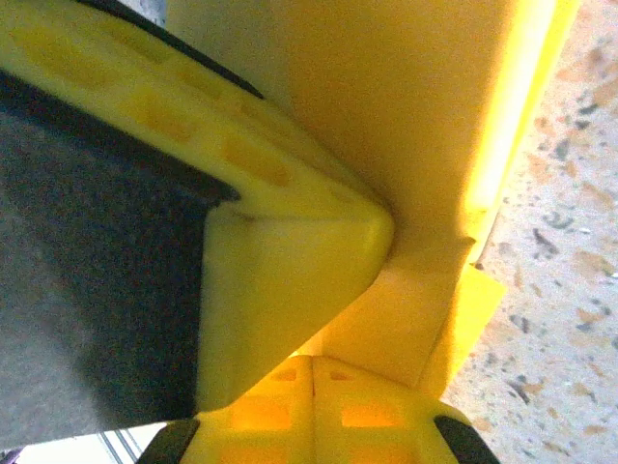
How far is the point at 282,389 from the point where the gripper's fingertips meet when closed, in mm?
22

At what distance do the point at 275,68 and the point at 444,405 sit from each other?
0.073 metres

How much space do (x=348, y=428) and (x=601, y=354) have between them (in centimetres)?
3.9

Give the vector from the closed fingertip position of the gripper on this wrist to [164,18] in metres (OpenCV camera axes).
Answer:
(-0.040, -0.092, 0.006)

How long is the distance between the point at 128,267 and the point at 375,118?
1.83 inches

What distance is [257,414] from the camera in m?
0.072

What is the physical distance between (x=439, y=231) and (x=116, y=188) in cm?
4.8

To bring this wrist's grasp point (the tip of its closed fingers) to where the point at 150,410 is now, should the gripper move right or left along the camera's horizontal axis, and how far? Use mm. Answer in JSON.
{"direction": "left", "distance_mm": 24}

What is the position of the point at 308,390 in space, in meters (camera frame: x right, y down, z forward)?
(0.000, 0.030, 0.073)

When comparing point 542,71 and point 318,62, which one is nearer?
point 542,71

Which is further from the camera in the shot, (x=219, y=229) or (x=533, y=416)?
(x=533, y=416)

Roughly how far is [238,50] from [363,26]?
3.3 cm

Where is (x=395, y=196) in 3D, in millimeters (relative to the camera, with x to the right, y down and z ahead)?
(15, -7, 66)

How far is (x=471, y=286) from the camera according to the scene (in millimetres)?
62

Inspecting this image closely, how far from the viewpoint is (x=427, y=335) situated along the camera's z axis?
0.069 metres

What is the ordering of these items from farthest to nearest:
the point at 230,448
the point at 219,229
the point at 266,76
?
the point at 266,76 → the point at 230,448 → the point at 219,229

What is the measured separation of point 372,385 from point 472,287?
0.092 feet

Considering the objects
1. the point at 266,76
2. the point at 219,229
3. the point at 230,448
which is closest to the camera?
the point at 219,229

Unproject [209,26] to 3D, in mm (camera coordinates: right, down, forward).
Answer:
(-24, -49, 87)

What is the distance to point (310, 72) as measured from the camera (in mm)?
72

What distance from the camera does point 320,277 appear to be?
5.2 centimetres

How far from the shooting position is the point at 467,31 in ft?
0.172

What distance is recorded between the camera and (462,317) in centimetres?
6.5

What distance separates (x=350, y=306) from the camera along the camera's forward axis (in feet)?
0.257

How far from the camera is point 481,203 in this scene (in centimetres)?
5.8
